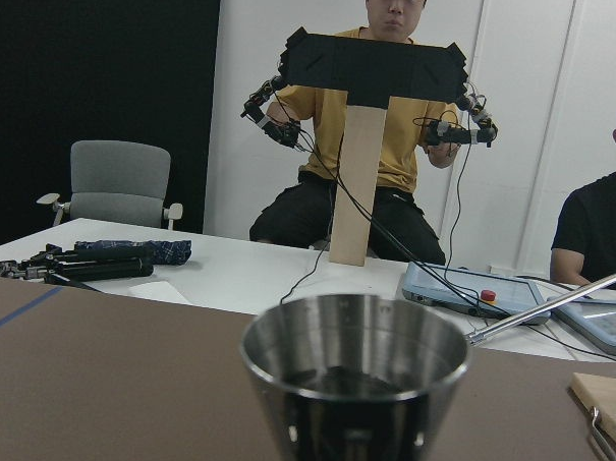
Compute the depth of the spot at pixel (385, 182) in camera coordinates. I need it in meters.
I'd estimate 1.589 meters.
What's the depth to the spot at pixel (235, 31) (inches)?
Roughly 91.2 inches.
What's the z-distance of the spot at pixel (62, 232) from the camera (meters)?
Depth: 1.180 meters.
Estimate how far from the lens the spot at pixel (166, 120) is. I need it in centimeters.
That's 223.6 centimeters.
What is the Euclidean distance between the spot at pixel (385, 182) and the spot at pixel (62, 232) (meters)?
About 0.977 meters apart.
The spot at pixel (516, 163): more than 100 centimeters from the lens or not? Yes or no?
Yes.
